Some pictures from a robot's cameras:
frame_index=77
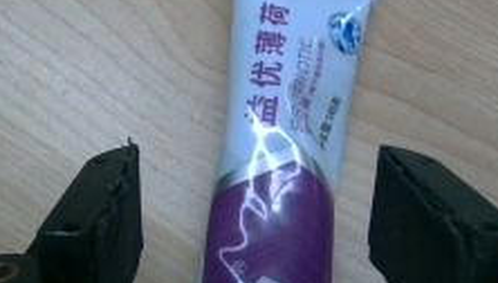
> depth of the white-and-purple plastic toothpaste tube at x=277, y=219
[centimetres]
About 11.8 centimetres
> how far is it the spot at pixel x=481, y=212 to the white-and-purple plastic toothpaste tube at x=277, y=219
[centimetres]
About 5.3 centimetres
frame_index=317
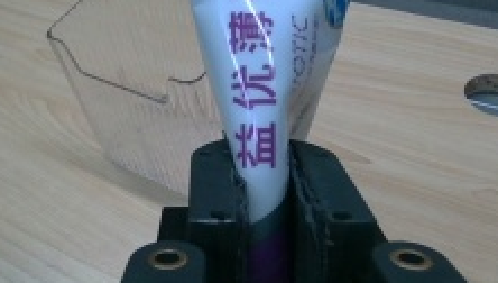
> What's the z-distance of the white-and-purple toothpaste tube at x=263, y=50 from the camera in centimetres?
About 8.5 centimetres
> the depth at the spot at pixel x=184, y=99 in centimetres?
About 24.2 centimetres
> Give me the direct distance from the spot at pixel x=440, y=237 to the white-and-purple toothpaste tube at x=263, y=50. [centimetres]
About 23.9 centimetres
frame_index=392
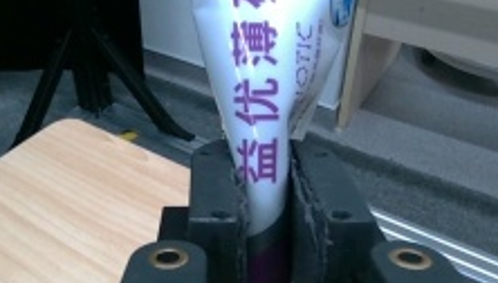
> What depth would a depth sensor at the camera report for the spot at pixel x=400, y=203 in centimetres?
About 130.6 centimetres
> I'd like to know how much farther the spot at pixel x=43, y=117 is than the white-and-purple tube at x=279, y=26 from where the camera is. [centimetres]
About 136.7 centimetres
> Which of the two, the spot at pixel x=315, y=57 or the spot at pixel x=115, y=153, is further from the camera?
The spot at pixel x=115, y=153
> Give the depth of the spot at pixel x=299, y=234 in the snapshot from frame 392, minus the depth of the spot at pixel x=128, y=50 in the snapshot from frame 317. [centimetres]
-24.9 centimetres
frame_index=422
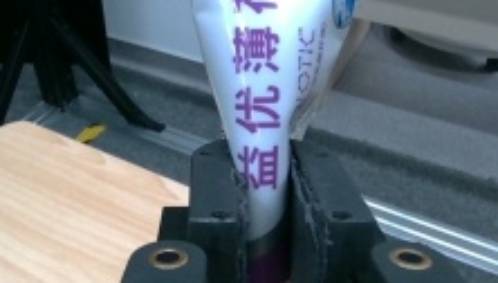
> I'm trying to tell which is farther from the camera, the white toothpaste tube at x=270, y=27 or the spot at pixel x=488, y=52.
The spot at pixel x=488, y=52
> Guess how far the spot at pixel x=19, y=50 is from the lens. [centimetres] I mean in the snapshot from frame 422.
About 136.2 centimetres
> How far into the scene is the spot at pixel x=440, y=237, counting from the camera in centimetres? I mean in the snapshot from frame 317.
About 28.7 centimetres
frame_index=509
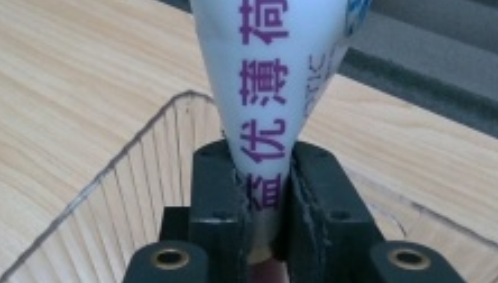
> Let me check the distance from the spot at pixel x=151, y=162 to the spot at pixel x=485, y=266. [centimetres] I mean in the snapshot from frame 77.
About 9.6 centimetres
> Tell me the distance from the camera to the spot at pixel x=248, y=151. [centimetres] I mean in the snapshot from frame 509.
About 9.0 centimetres
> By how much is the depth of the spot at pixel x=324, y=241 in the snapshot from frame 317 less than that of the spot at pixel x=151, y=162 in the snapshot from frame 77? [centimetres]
6.5 centimetres
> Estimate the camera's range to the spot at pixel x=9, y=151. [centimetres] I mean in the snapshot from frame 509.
About 28.5 centimetres
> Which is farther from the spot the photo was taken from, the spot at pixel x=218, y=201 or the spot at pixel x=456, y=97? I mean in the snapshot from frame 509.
The spot at pixel x=456, y=97
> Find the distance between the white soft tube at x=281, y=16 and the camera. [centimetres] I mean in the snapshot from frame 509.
About 8.0 centimetres
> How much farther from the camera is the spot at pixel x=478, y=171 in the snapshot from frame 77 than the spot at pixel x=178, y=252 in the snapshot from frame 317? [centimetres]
7.8 centimetres
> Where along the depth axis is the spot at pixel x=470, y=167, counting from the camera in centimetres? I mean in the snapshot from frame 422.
About 134.4 centimetres
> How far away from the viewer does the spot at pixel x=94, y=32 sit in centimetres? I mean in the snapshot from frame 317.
About 30.7 centimetres
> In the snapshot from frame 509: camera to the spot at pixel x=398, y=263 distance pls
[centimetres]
About 7.0 centimetres
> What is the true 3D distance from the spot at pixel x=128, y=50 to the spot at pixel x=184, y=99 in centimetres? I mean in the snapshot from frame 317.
About 11.6 centimetres
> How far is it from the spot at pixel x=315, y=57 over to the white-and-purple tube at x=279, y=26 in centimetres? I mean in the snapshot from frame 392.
About 0.9 centimetres
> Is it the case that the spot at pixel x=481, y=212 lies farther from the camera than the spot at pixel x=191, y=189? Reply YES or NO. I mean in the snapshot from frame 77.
NO
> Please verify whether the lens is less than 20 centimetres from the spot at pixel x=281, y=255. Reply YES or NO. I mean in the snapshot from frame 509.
YES
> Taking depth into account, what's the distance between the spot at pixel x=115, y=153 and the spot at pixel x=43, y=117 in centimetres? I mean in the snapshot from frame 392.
About 107.1 centimetres
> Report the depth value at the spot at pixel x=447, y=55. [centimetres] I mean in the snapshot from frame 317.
About 40.7 centimetres
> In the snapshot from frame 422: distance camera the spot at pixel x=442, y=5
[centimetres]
About 118.6 centimetres
